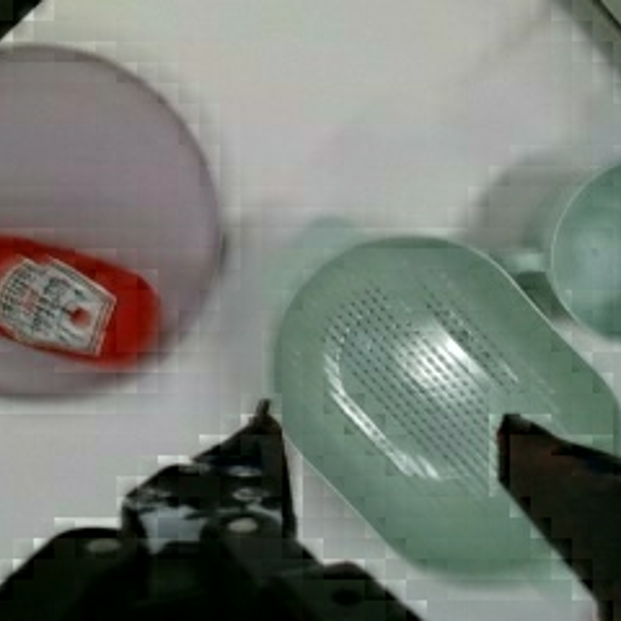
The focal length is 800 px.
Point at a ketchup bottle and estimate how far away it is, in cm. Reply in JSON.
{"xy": [11, 293], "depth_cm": 50.2}
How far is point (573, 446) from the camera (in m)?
0.155
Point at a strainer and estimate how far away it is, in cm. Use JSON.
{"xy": [443, 399], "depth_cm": 56.1}
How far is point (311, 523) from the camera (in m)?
0.591
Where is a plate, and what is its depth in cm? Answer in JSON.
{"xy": [42, 128], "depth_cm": 56.4}
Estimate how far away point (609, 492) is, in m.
0.134
